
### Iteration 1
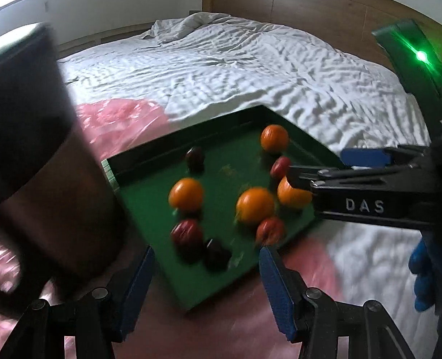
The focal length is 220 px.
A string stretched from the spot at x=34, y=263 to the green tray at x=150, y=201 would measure 158 mm.

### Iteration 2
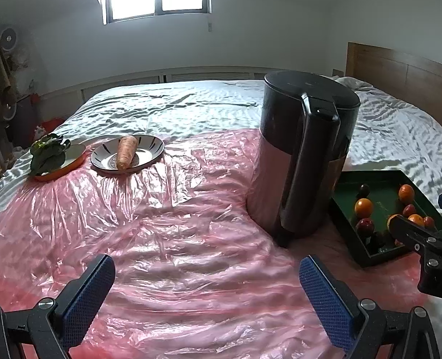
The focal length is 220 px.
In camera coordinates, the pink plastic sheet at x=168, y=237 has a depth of 302 mm.
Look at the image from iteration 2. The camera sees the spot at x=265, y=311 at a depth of 208 mm.
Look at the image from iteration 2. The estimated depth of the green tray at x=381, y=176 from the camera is 454 mm.
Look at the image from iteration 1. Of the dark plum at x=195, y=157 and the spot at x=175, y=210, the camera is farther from the dark plum at x=195, y=157.
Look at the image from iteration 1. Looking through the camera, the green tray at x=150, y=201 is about 262 mm away.
